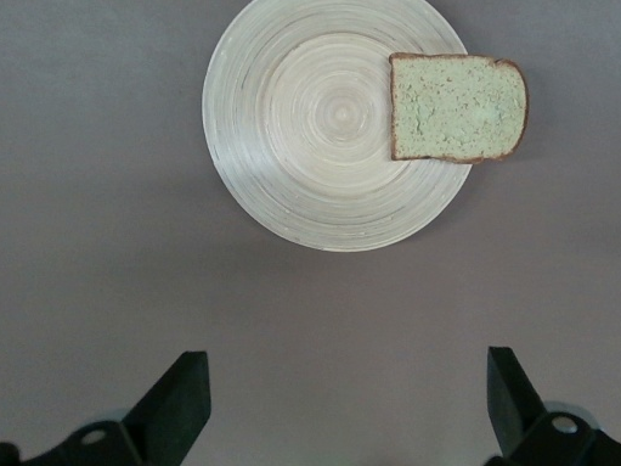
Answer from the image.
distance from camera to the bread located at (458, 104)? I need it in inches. Maybe 19.0 in.
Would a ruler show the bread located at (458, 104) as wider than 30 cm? no
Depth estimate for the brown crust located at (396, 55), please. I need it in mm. Roughly 499 mm.
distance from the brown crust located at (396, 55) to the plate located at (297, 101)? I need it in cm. Straight line: 12.6 cm.
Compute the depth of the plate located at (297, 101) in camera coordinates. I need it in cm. Estimated at 53.6 cm.
